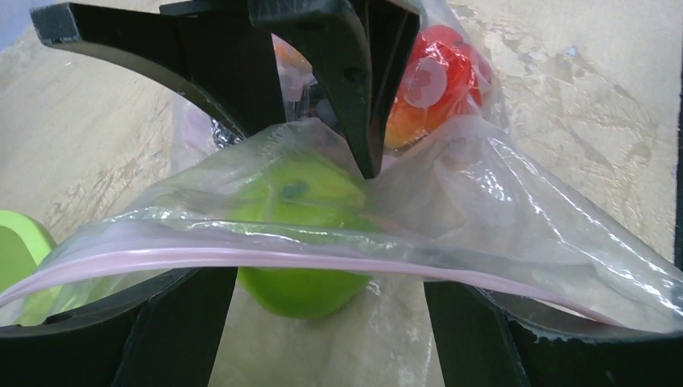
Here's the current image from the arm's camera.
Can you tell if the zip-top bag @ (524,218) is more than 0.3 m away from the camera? no
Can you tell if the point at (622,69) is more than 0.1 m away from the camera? yes
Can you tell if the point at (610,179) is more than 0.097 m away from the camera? yes
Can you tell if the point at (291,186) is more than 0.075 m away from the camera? yes
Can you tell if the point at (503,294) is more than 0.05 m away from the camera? yes
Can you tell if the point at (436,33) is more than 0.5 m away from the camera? no
